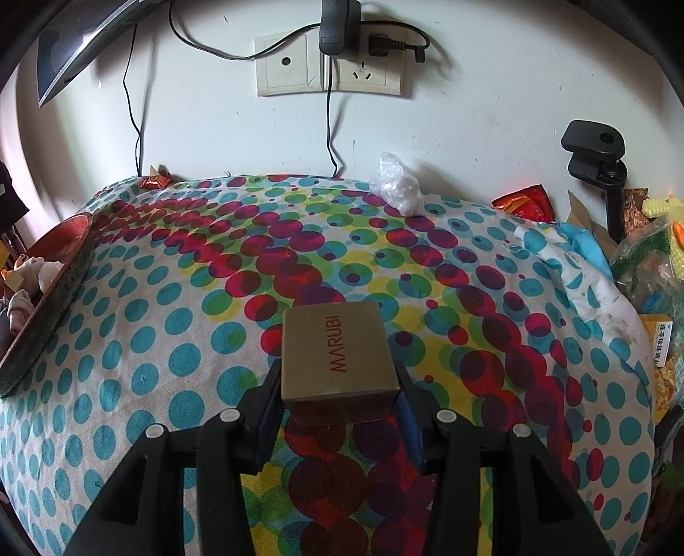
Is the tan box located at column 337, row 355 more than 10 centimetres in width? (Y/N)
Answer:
N
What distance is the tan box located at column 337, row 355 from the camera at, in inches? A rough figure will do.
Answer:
The camera is 4 inches from the tan box located at column 337, row 355.
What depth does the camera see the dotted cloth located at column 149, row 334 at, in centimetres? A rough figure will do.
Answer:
Roughly 15 centimetres from the viewpoint.
